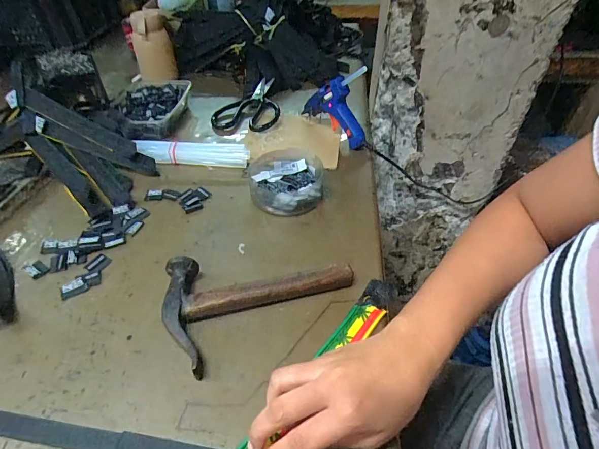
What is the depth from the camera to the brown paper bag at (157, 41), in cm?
79.0
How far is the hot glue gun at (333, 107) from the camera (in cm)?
57.6
